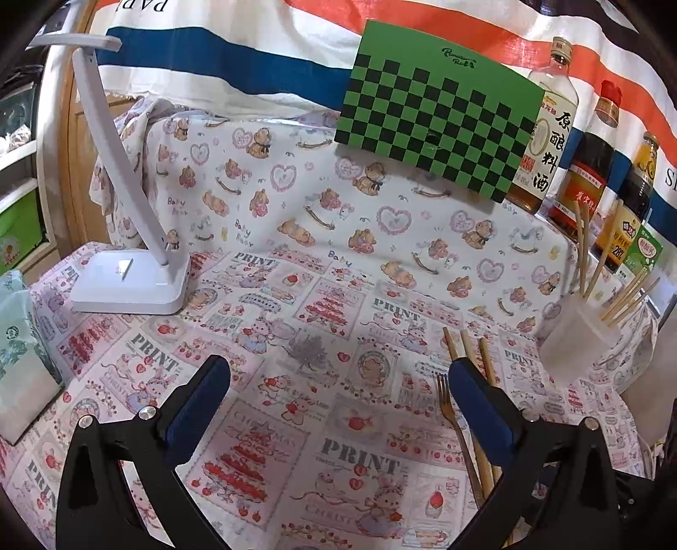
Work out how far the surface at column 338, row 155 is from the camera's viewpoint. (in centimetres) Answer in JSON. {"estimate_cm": 24.0}
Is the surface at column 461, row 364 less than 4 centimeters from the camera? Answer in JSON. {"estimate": false}
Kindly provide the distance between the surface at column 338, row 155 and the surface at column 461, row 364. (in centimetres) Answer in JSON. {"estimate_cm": 22.2}
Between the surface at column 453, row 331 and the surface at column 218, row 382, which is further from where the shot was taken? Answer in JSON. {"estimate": "surface at column 453, row 331"}
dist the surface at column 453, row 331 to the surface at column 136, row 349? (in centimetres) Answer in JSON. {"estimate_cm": 31.1}
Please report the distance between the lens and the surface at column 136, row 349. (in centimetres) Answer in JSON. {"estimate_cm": 15.9}
